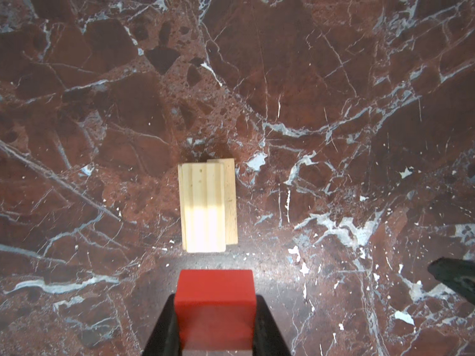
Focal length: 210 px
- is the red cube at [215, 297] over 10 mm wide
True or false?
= True.
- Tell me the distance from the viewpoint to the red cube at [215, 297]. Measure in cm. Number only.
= 7.9
